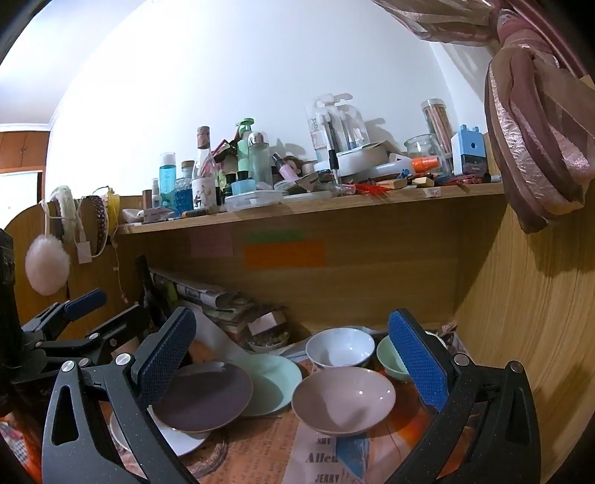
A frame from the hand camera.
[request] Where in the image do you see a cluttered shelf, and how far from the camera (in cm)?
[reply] (308, 209), 29.3 centimeters
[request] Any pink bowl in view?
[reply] yes
